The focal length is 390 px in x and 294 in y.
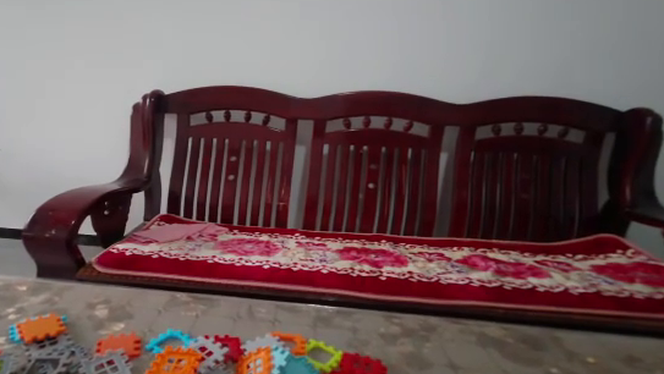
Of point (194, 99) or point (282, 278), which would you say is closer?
point (282, 278)

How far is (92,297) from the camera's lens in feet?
1.82

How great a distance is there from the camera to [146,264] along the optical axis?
894mm

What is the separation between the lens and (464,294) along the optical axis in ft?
3.14

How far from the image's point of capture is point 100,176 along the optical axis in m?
1.42

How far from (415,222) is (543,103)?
702 millimetres

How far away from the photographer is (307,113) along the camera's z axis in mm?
1373

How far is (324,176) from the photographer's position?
139.3cm

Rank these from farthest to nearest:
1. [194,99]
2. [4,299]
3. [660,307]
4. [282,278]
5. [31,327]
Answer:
[194,99]
[660,307]
[282,278]
[4,299]
[31,327]

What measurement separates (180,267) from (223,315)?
15.78 inches

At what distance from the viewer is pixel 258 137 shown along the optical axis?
1355 millimetres

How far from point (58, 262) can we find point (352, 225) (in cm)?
94.4

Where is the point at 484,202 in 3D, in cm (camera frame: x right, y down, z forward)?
(51.2, 7.0, 149.3)

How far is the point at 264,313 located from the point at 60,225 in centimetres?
59.6

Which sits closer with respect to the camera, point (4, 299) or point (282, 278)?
point (4, 299)

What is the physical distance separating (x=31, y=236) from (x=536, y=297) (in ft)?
3.89

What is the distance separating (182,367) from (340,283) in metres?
0.53

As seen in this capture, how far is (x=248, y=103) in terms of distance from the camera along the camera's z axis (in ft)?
4.35

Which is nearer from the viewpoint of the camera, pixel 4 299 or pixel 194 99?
pixel 4 299

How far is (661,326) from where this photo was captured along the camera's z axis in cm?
93.2

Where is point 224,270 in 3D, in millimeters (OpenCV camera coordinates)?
(-264, 273, 913)

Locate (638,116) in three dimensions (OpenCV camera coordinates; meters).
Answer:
(0.947, -0.298, 1.454)

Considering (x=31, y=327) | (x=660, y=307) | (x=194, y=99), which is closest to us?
(x=31, y=327)
